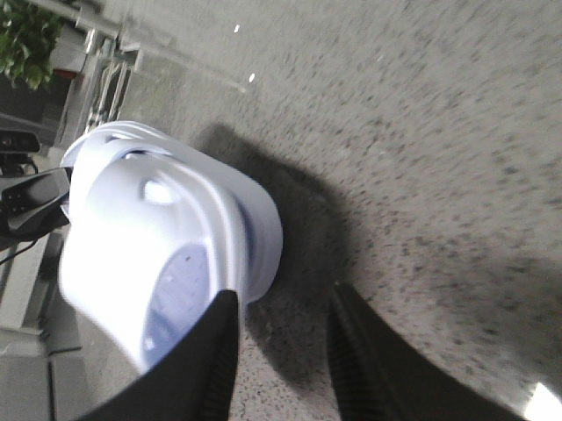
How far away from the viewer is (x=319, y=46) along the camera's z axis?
287 mm

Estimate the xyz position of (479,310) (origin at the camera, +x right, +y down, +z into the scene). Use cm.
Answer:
(7.0, 3.9, 15.6)

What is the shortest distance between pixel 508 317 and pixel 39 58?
1535mm

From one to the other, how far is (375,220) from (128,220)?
0.122 metres

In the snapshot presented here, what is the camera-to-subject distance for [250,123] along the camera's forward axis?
0.343 meters

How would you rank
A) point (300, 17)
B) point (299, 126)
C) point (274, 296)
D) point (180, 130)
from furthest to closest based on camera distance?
1. point (180, 130)
2. point (300, 17)
3. point (299, 126)
4. point (274, 296)

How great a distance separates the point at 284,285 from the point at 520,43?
16.7 centimetres

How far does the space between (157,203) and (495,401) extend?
163mm

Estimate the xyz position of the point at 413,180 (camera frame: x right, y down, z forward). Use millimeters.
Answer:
(58, -10, 195)

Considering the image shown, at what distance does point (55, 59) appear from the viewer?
4.600 feet

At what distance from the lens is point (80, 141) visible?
1.190 feet

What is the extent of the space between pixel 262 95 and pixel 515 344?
25.3cm

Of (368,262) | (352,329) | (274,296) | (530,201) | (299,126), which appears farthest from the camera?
(299,126)

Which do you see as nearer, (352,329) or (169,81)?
(352,329)

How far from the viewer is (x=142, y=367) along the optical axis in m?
0.188

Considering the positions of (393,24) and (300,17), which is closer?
(393,24)

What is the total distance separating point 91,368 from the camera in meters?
0.532

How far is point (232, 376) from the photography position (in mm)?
98

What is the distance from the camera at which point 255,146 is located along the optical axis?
1.069 feet

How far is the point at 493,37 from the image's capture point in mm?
179

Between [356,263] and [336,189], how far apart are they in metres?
0.045

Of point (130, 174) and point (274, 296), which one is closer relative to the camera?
point (130, 174)

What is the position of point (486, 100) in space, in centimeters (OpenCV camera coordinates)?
(8.1, -4.1, 17.4)
